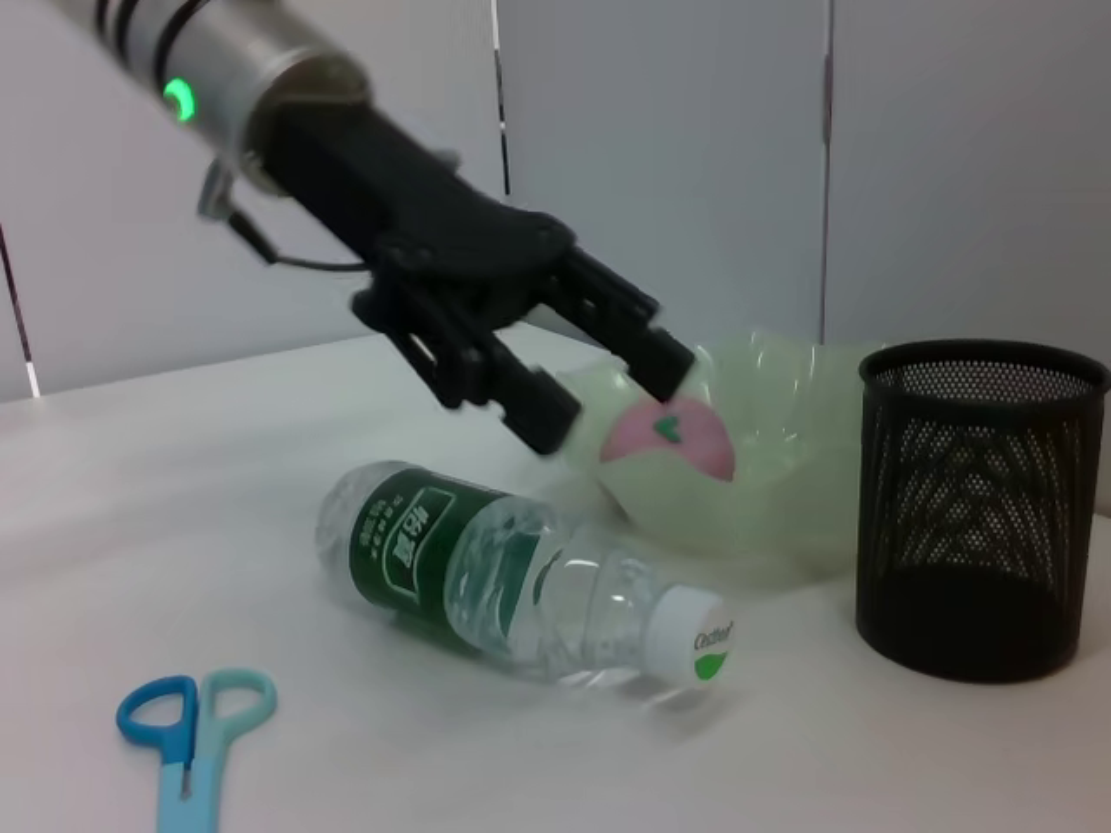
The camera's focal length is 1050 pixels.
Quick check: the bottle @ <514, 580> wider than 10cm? no
